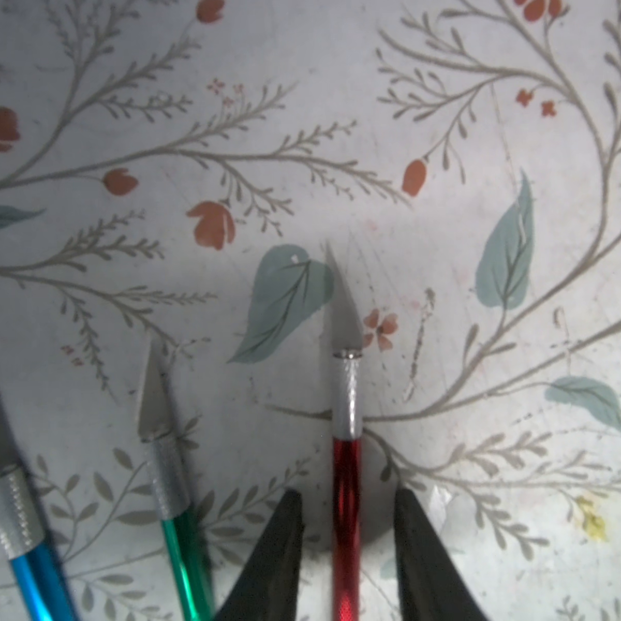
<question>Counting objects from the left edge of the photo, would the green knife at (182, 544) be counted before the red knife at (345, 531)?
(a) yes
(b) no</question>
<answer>a</answer>
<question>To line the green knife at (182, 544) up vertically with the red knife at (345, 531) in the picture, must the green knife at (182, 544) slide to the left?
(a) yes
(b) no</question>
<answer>b</answer>
